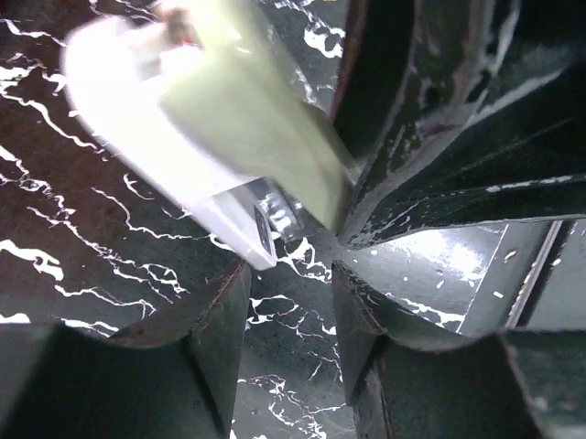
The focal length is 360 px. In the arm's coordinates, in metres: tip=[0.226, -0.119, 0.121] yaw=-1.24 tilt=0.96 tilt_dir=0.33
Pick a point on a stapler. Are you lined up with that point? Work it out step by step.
Stapler: pixel (186, 93)
Going straight down, the gripper lands at: (290, 264)
Gap right in the picture ≈ -0.018 m
Gap up in the picture ≈ 0.034 m
Picture right, in the arm's axes = (cos(yaw), sin(yaw)) = (cos(-1.24), sin(-1.24)) = (0.325, -0.946)
Picture up, in the arm's axes = (-sin(yaw), cos(yaw)) = (0.946, 0.325)
Move = gap right × picture right + gap up × picture up = -0.018 × (0.325, -0.946) + 0.034 × (0.946, 0.325) = (0.026, 0.028) m
Target = tip + move = (0.226, -0.119) + (0.026, 0.028) = (0.252, -0.091) m
Length of the move = √(0.026² + 0.028²) = 0.038 m
Lined up (within 0.02 m)? 0.038 ≥ 0.02, so no
